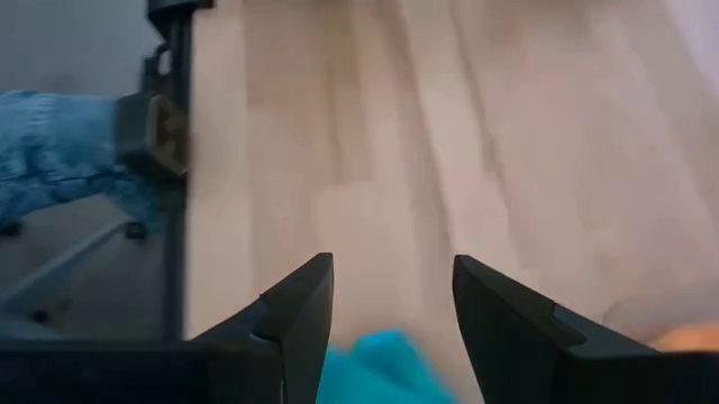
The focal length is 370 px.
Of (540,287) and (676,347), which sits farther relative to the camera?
(540,287)

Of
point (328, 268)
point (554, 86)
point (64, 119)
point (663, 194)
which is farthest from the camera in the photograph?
point (554, 86)

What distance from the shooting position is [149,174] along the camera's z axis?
24.8 cm

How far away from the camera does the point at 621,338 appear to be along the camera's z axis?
0.202ft

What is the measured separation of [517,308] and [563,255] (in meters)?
0.21

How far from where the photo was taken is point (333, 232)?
0.26 meters

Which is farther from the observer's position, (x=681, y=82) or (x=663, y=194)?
(x=681, y=82)

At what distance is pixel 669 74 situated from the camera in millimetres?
298

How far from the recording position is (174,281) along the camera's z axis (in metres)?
0.25

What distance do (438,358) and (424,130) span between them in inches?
6.44

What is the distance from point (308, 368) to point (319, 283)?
0.058ft

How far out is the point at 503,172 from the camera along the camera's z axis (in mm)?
272

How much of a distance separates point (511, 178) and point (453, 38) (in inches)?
5.24

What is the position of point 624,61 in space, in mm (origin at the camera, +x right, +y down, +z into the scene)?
(219, -120, 303)

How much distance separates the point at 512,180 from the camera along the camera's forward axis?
0.886ft

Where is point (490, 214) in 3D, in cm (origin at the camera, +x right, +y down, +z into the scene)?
(9.2, 0.8, 26.2)

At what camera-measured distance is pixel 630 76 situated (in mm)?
298
